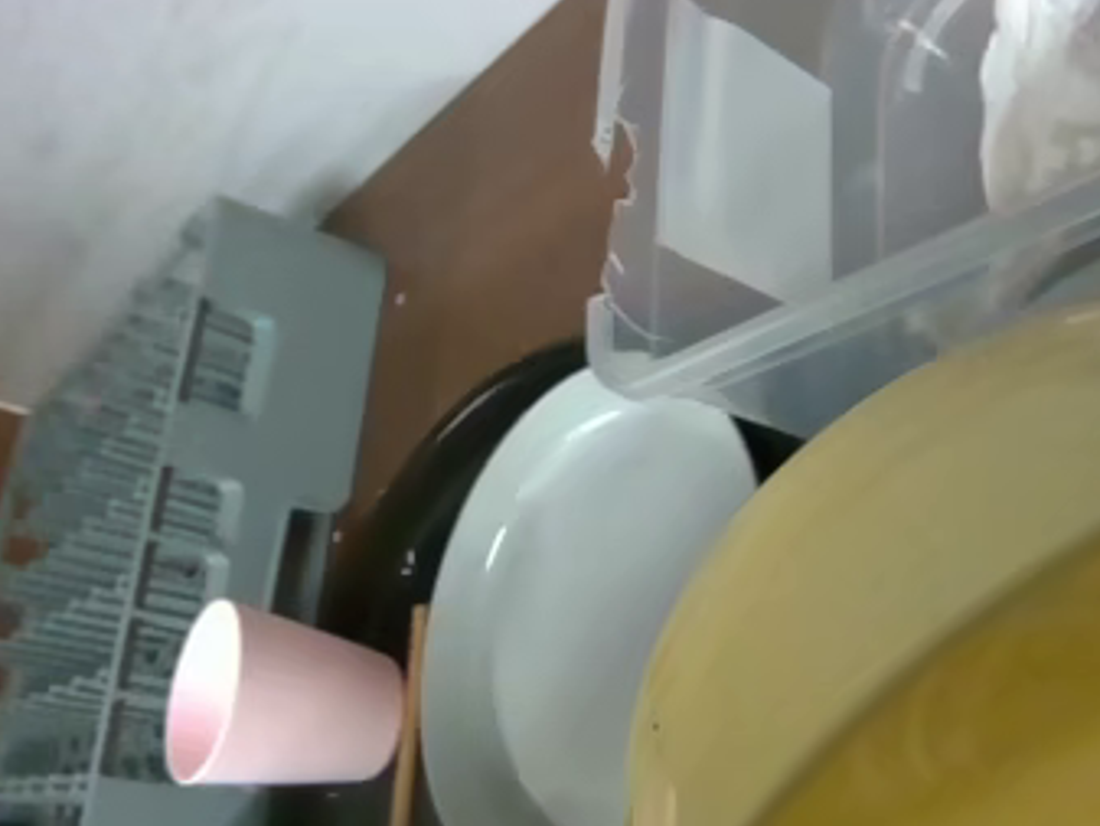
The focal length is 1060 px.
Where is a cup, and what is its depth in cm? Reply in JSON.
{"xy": [285, 700], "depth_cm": 42.4}
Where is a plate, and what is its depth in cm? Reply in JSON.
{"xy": [612, 488], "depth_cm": 39.3}
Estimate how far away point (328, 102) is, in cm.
63.9
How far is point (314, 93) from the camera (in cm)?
63.0
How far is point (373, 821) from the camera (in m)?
0.472
